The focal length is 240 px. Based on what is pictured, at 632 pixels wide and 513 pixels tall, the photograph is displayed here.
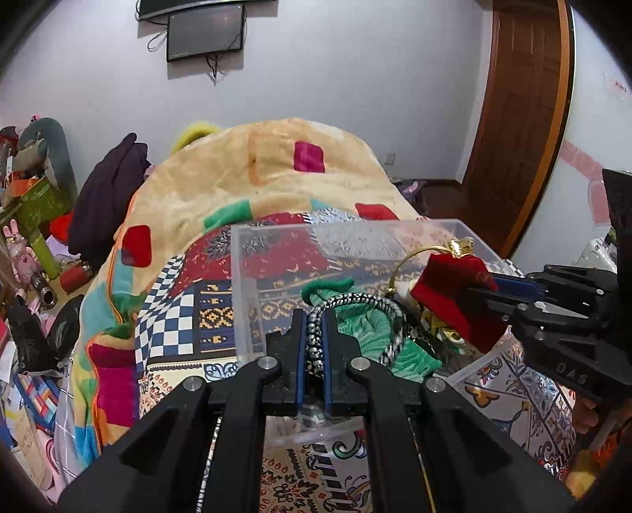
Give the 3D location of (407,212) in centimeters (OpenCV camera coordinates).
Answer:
(22.5, -10.5, 56.4)

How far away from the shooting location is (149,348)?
171 mm

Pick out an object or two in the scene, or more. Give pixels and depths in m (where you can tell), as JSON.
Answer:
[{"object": "red velvet pouch", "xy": [450, 292], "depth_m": 0.145}, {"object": "green knitted cloth", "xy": [367, 327], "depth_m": 0.142}, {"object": "large folded yellow blanket", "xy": [277, 174], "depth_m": 0.556}, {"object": "black-and-white braided cable", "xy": [355, 300]}, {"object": "clear plastic box", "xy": [277, 237]}, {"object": "wooden door", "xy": [521, 118]}]

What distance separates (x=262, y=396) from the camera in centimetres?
6.6

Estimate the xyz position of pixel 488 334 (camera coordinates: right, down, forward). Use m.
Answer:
(0.113, 0.052, 0.125)

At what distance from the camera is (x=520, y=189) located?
4.401 ft

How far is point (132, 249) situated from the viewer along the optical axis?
40.3 centimetres

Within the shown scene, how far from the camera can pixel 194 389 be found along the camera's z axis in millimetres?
62

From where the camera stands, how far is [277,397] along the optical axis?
6.7 cm

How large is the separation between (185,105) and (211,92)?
0.163 meters

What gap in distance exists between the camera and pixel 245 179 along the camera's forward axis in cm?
53.6

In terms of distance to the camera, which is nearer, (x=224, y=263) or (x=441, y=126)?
(x=224, y=263)

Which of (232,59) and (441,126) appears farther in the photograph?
(441,126)

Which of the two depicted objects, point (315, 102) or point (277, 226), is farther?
point (315, 102)

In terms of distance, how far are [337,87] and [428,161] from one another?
1039 mm

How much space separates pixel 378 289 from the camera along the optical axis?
25.5 cm

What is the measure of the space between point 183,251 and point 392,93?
1.605 meters

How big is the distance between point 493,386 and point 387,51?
1726 mm
